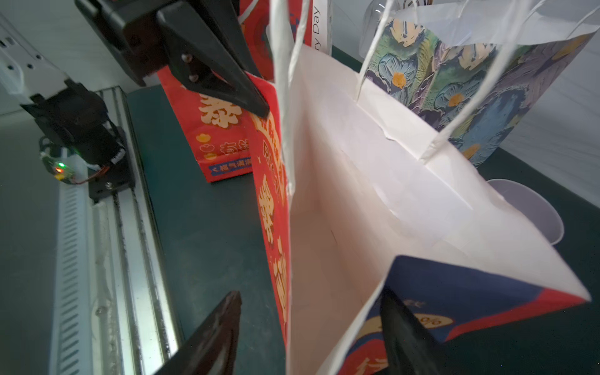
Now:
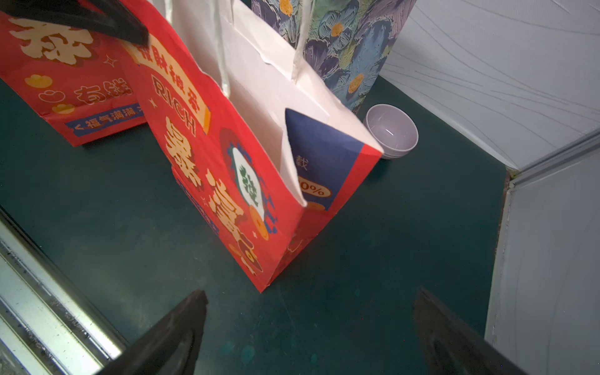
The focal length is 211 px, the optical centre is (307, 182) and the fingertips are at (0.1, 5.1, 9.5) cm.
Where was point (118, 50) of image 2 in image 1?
[247, 119]
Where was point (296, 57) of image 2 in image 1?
[437, 137]
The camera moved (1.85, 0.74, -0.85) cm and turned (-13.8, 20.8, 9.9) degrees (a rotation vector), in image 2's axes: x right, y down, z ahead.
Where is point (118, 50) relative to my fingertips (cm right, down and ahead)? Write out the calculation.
In image 1: (247, 119)
Lens distortion: small
Without the rotation = (247, 119) rotated by (13.8, -20.8, -9.9) degrees = (115, 59)
Disparity in y = 59 - 50 = 9 px, too small to triangulate
Estimated depth ~ 18.9 cm
Right of the camera ~ -17.0 cm
Down from the camera ~ -11.1 cm
Offset = (right, down, depth) - fingertips = (-17.0, -11.1, 18.9) - (0.1, 5.1, 9.5) = (-17.1, -16.2, 9.4) cm
Is that point where the fingertips would close? no
